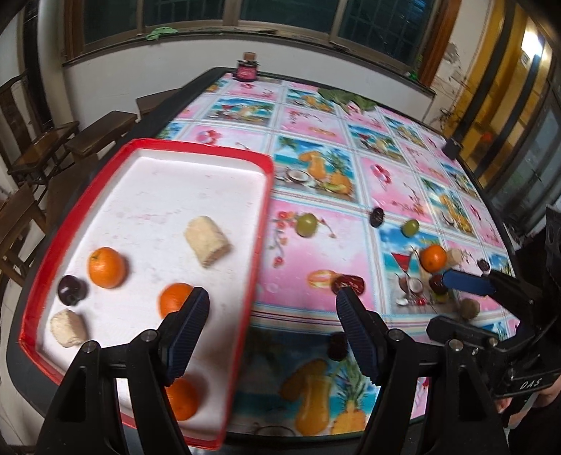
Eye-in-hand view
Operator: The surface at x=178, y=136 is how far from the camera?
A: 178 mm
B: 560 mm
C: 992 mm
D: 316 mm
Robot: D
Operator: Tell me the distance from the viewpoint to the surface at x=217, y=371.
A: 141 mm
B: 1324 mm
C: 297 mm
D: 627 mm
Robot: A
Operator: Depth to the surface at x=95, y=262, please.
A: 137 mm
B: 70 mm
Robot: A
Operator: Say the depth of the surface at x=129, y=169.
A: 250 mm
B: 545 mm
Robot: A
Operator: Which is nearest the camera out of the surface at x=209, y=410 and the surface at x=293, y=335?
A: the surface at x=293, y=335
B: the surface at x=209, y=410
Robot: B
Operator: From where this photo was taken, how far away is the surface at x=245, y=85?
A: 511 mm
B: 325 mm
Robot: A
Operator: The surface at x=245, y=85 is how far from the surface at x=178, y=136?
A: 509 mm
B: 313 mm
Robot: B
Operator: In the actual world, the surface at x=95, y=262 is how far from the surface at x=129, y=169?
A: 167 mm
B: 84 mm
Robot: A
